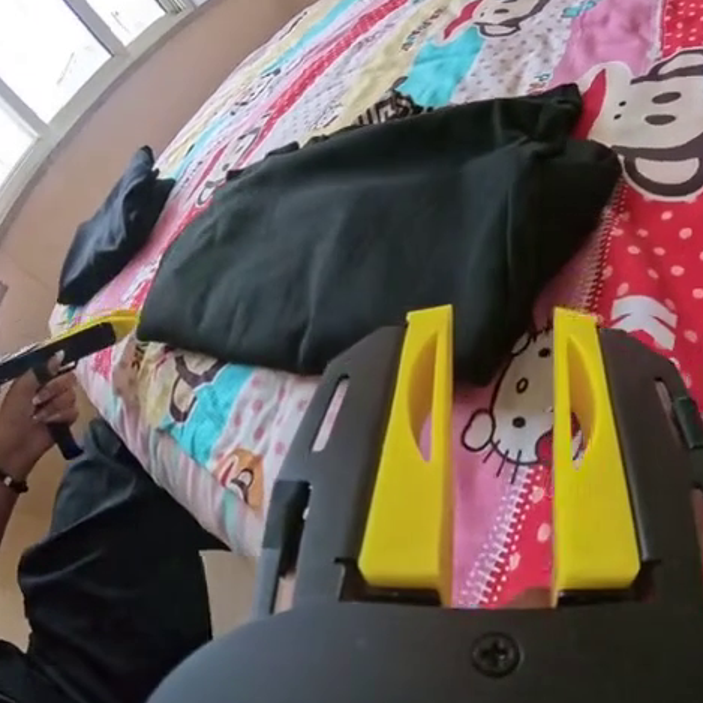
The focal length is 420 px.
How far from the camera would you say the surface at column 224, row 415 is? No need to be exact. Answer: 13 inches.
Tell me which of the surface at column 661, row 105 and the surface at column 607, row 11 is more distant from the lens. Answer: The surface at column 607, row 11.
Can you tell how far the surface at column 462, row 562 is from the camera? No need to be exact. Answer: 7 inches.
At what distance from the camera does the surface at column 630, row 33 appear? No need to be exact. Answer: 12 inches.
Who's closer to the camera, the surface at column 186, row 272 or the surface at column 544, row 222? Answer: The surface at column 544, row 222.
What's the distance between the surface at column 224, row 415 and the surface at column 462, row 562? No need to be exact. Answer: 9 inches.
